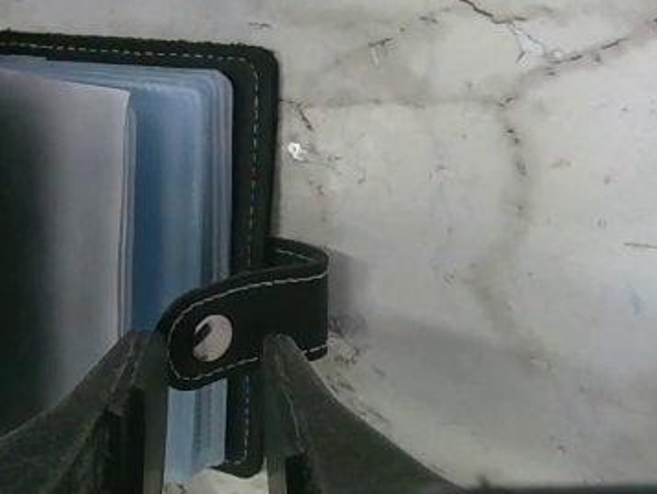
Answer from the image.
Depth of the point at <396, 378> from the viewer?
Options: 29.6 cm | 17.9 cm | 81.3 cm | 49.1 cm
17.9 cm
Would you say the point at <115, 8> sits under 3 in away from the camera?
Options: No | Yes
No
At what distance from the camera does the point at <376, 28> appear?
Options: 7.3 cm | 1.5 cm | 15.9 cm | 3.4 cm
15.9 cm
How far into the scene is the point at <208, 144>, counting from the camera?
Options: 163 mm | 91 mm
163 mm
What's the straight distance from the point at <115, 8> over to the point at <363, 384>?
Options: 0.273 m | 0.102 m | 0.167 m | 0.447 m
0.102 m
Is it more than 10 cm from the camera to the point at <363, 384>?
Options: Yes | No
Yes
